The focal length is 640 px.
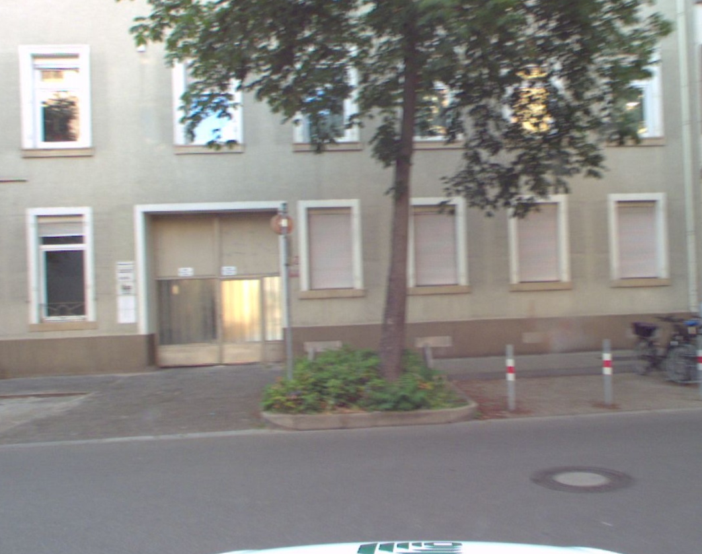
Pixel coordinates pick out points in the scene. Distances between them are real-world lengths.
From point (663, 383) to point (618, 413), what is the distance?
285 cm

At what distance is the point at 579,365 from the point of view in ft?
42.7

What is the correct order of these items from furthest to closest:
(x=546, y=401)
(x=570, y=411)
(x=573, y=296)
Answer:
1. (x=573, y=296)
2. (x=546, y=401)
3. (x=570, y=411)

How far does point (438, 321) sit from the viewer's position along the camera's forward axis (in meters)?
15.2

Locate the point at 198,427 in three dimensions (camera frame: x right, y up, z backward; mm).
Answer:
(-2046, -2041, -8890)

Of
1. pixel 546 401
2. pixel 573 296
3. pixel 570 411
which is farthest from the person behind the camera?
pixel 573 296

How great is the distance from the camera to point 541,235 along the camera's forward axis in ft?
50.8

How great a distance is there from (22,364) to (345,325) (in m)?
7.34

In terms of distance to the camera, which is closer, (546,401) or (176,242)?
(546,401)

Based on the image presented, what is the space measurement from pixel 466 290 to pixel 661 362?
197 inches

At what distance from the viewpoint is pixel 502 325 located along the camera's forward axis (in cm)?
1517

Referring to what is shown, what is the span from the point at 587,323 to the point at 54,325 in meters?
12.5

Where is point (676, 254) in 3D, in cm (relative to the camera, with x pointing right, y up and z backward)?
(811, 54, -1533)

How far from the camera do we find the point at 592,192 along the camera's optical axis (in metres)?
15.4

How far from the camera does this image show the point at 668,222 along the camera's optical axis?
1523cm

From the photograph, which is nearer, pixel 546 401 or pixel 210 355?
pixel 546 401

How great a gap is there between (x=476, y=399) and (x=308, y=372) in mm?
2753

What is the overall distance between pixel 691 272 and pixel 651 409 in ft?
26.8

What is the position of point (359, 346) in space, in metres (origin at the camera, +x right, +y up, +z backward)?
(0.22, -1.39, -12.67)

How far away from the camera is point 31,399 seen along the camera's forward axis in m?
12.6

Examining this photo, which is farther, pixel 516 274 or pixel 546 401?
pixel 516 274

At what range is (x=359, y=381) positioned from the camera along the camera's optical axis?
30.4ft

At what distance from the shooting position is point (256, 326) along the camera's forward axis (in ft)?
51.9
